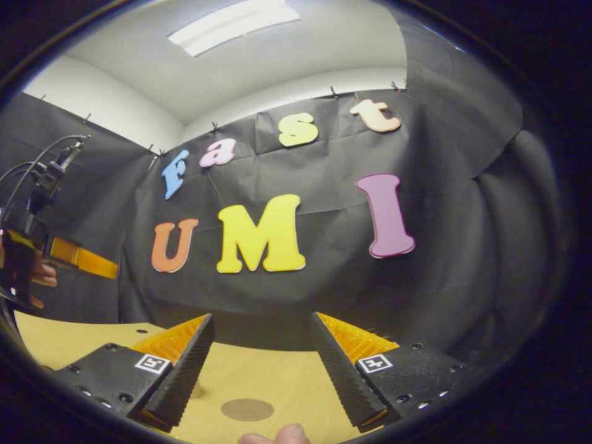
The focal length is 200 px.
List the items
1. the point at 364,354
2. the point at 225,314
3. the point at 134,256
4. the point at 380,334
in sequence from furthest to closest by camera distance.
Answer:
the point at 134,256
the point at 225,314
the point at 380,334
the point at 364,354

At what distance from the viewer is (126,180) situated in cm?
111.0

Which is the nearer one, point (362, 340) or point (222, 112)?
point (362, 340)

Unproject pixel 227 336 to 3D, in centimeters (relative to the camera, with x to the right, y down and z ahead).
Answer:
(-24.8, 50.8, 61.6)

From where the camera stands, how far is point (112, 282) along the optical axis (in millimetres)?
797

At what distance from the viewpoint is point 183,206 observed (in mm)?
998

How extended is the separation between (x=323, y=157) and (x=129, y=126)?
6.810ft

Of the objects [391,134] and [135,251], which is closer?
[391,134]

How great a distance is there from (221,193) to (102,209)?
99.2 centimetres

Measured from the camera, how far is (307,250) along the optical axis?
680mm

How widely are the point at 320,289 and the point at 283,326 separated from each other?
20.0 centimetres

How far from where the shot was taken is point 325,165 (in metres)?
0.803

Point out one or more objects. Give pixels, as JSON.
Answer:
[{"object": "flat round brown coaster", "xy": [248, 409]}]

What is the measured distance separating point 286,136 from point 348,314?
94.0 cm

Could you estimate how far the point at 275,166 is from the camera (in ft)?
2.937

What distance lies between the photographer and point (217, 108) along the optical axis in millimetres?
2028

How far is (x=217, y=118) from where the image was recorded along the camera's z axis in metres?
1.911

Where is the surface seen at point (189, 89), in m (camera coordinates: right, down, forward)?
(-1.178, -1.851, 1.602)
